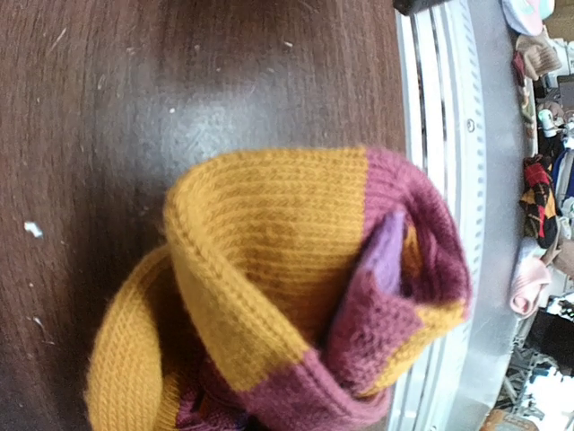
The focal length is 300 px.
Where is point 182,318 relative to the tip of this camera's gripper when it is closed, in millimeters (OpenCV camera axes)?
(-24, -34, -36)

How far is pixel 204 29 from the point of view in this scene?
0.247 feet

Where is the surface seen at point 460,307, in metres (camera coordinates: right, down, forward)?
(0.028, 0.014, 0.045)

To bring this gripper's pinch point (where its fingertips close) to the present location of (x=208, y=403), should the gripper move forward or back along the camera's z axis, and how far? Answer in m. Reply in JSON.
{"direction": "back", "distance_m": 0.038}

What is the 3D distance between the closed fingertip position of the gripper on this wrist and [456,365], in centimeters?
23.3

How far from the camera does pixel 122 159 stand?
2.66 inches

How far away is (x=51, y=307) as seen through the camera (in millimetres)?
58

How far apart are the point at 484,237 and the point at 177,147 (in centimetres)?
26.0

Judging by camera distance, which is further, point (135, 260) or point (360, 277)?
point (135, 260)

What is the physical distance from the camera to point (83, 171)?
0.202 ft

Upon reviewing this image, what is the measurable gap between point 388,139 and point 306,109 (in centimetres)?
5.1

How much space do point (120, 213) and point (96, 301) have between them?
0.024 meters

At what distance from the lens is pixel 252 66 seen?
0.087 m

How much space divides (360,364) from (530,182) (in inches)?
17.20

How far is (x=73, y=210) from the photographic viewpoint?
0.201ft

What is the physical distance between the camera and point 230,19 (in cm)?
8.0

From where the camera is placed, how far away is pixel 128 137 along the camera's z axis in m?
0.068

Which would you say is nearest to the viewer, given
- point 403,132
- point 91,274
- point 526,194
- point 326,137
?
point 91,274

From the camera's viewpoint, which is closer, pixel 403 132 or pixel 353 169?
pixel 353 169

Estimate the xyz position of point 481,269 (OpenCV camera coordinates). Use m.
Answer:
(0.173, 0.042, 0.242)

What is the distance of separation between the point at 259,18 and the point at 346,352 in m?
0.101

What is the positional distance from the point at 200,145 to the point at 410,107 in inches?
4.52

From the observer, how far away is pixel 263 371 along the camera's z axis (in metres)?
0.039

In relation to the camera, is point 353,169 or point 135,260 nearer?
point 353,169

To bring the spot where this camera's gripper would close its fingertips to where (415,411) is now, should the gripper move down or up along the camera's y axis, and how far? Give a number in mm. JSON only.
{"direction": "down", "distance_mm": 102}

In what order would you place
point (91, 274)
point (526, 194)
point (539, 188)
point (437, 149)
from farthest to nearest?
1. point (526, 194)
2. point (539, 188)
3. point (437, 149)
4. point (91, 274)

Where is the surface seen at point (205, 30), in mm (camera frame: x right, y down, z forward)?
(-27, -58, 76)
